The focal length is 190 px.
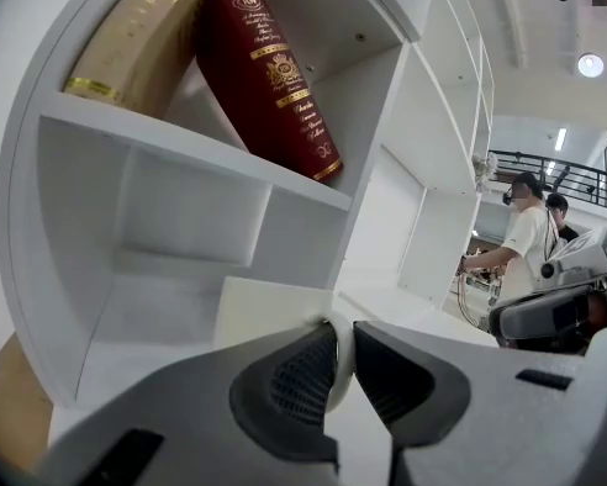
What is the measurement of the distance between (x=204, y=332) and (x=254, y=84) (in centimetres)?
32.6

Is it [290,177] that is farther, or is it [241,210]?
[241,210]

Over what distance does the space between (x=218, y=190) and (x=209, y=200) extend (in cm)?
2.6

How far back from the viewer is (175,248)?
334mm

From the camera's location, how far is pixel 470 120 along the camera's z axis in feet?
1.150

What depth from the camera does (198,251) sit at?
35.9cm

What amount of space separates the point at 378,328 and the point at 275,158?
18.5 centimetres

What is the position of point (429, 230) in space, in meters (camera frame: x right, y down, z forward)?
(0.554, -0.054, 0.699)

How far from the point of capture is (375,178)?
54.2 centimetres

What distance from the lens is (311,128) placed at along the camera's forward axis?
0.523ft

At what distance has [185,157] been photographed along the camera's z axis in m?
0.110

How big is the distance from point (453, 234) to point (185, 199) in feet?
2.892

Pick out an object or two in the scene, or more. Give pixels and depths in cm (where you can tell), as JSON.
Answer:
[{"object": "tan book", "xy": [153, 5]}, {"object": "red book", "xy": [267, 74], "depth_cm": 12.5}]

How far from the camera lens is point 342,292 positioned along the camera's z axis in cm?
57.4

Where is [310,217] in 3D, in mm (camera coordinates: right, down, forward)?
(8, -33, 238)

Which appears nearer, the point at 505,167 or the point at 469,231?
the point at 469,231

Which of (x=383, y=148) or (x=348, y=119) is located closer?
(x=348, y=119)

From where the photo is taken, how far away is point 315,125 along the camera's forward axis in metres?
0.160
